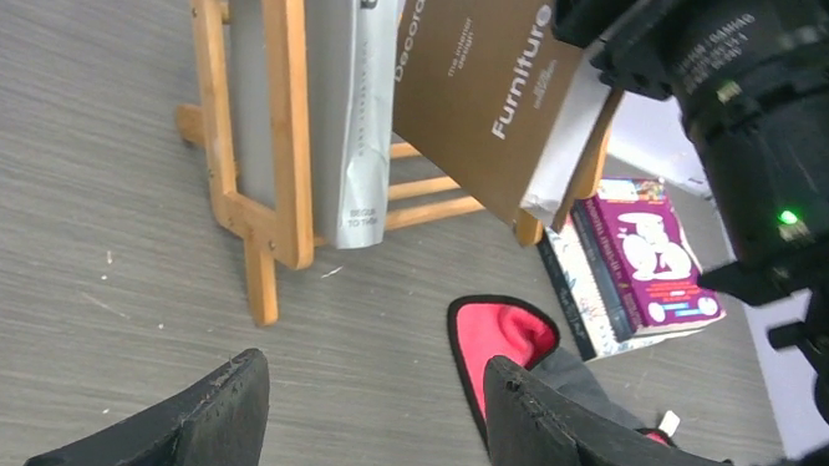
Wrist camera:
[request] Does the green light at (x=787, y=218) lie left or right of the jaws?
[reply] right
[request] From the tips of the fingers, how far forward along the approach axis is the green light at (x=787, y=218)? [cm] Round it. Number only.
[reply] 6
